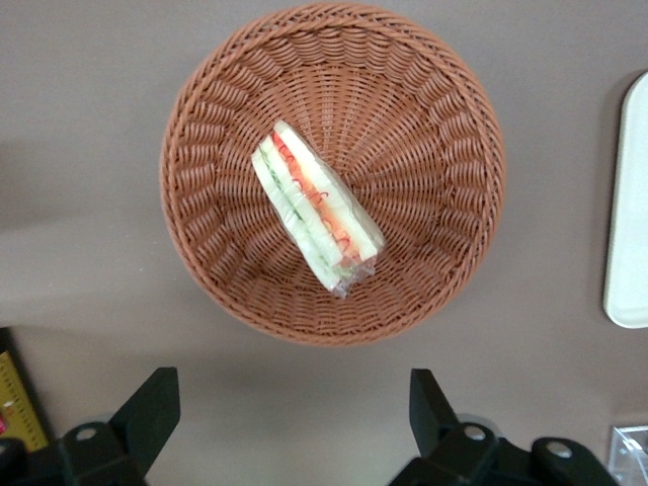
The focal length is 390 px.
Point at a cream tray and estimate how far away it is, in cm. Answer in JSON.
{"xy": [630, 203], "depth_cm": 38.8}
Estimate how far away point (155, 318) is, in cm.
43.5
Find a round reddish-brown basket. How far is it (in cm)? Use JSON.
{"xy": [434, 123], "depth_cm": 35.1}
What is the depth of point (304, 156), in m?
0.312
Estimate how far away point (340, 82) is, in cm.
34.2
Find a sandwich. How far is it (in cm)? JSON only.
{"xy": [313, 209], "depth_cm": 29.5}
